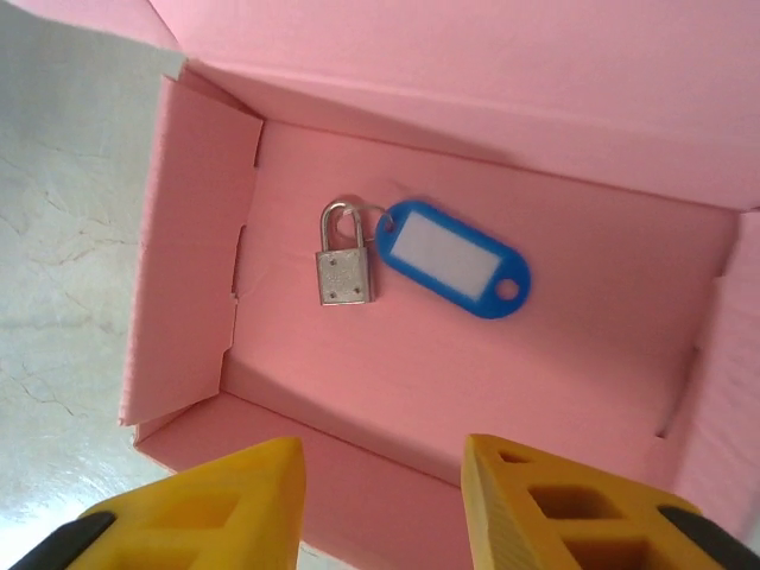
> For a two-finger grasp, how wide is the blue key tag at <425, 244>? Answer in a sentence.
In reality, the blue key tag at <425, 244> is 0.022m wide.
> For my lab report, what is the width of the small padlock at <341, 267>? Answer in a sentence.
A grasp on the small padlock at <341, 267> requires a jaw opening of about 0.016m.
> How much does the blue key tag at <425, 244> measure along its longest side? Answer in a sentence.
The longest side of the blue key tag at <425, 244> is approximately 0.049m.
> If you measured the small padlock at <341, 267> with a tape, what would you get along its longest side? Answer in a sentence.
The estimate for the length of the small padlock at <341, 267> is 0.033m.
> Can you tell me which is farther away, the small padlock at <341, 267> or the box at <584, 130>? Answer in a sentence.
Of the small padlock at <341, 267> and the box at <584, 130>, the one sitting further away is the small padlock.
